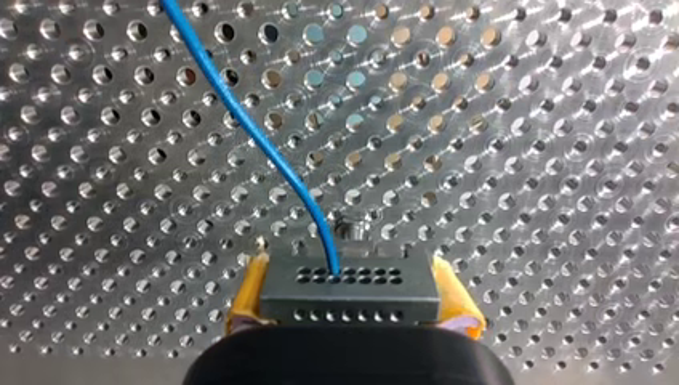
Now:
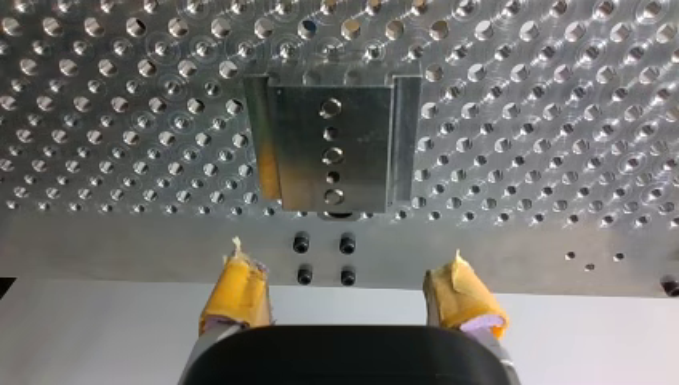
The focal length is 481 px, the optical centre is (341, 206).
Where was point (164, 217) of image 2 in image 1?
[165, 361]
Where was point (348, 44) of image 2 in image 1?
[350, 208]
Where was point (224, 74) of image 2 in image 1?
[239, 231]
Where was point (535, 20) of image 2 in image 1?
[511, 192]
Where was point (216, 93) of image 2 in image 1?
[230, 247]
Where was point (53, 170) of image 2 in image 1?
[63, 315]
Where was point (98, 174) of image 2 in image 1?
[106, 319]
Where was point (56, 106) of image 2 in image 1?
[77, 257]
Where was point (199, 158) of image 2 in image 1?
[206, 304]
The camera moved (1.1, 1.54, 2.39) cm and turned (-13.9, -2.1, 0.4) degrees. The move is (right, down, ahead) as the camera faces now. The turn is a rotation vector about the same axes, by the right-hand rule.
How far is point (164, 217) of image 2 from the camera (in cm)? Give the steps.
Match in image 1: (165, 361)
Lens distortion: small
Without the rotation = (165, 361) rotated by (13.9, 2.1, -0.4) degrees = (193, 239)
Shift in x = 193 - 164 = 29 px
Pixels from centre = 193 - 341 = -148 px
Depth = (focal length * move right - pixels from centre * move ahead) / shift = (481 * 1.1 - (-148) * 2.39) / 29 = (529.1 - (-353.72)) / 29 = 882.82 / 29 = 30.4 cm
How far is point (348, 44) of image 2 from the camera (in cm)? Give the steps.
Match in image 1: (350, 208)
Lens distortion: small
Without the rotation = (350, 208) rotated by (13.9, 2.1, -0.4) degrees = (368, 89)
Shift in y = 89 - 44 = 45 px
Pixels from centre = 89 - 206 = -117 px
Depth = (focal length * move down - pixels from centre * move ahead) / shift = (481 * 1.54 - (-117) * 2.39) / 45 = (740.74 - (-279.63)) / 45 = 1020.37 / 45 = 22.7 cm
